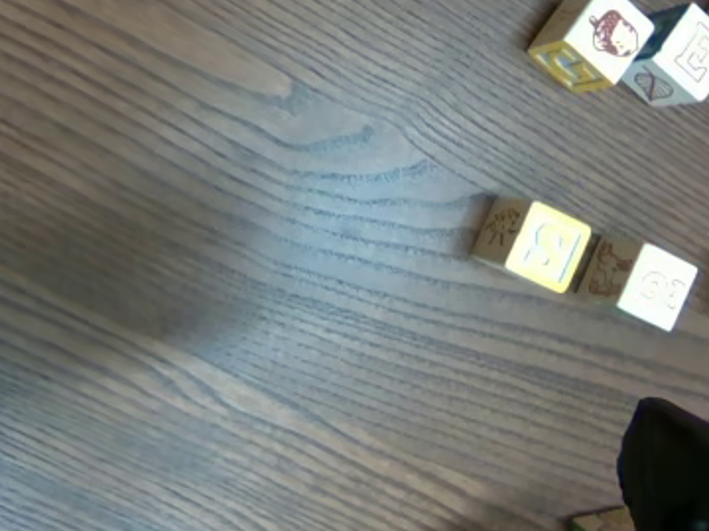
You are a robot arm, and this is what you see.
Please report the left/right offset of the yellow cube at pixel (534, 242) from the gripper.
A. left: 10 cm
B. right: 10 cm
B.
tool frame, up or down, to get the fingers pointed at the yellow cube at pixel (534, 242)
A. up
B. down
B.
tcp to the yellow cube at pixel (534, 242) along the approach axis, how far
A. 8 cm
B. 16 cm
B.
